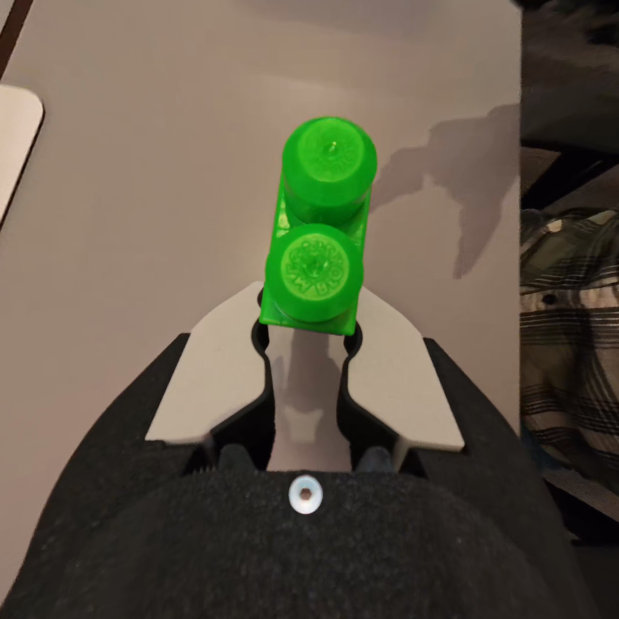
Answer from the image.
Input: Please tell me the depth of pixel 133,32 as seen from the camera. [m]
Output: About 0.310 m
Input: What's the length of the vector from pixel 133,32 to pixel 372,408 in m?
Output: About 0.471 m
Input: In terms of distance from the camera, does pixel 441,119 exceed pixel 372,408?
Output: Yes
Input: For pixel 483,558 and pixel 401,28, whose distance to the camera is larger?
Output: Pixel 401,28
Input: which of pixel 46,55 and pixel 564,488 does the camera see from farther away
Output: Pixel 564,488
